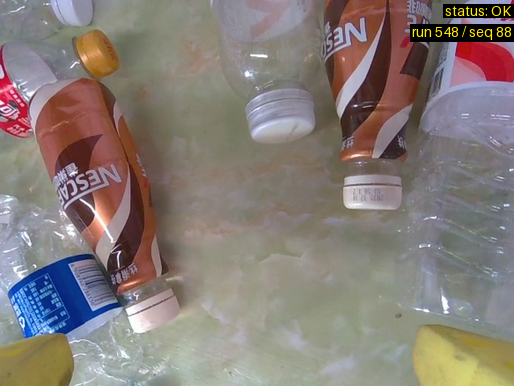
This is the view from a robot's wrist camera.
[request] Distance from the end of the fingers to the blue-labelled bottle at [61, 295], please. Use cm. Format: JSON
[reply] {"answer_cm": 14.9}
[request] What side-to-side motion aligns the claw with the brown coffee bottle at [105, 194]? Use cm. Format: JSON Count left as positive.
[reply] {"left_cm": 7.9}
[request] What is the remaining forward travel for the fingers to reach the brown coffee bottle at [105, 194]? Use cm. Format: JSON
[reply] {"answer_cm": 12.1}
